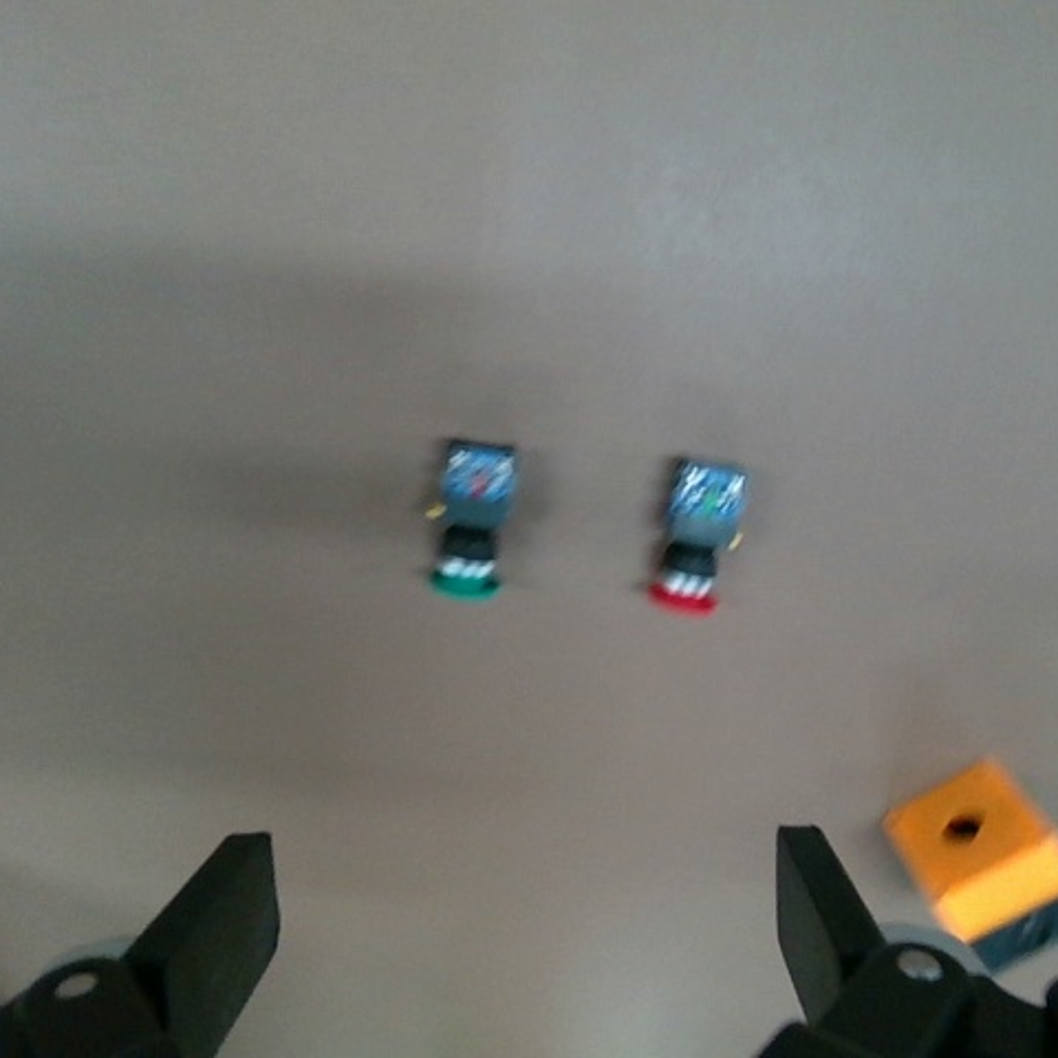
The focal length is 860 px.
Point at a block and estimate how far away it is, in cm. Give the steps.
Position in the image: (997, 871)
Edge pixels: (931, 903), (1055, 826)
Span in the image = √((1055 - 931)² + (903 - 826)²) = 146 px
Real span ≈ 7.6 cm
Distance = focal length × real span / span in the image = 860 × 7.6 / 146 = 44.8 cm
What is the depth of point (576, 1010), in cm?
56.1
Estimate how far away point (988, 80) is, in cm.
39.0
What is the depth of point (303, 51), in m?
0.381
